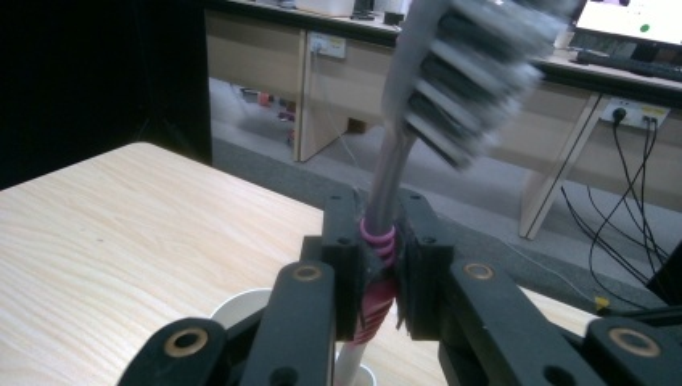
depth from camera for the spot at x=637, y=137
118.1cm
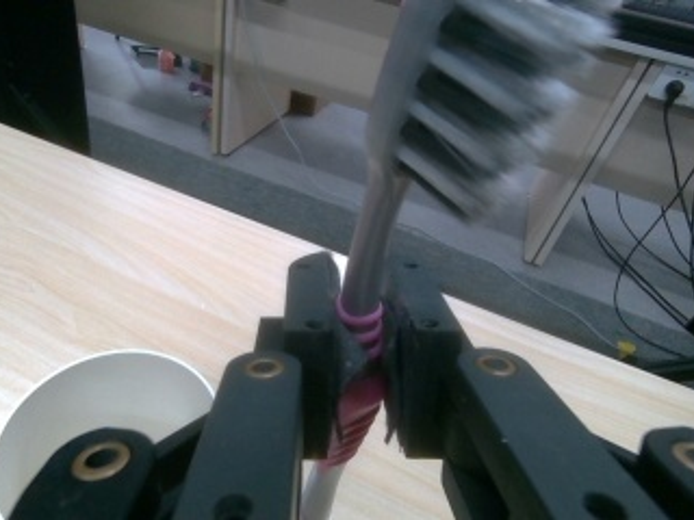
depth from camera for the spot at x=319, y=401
7.6cm
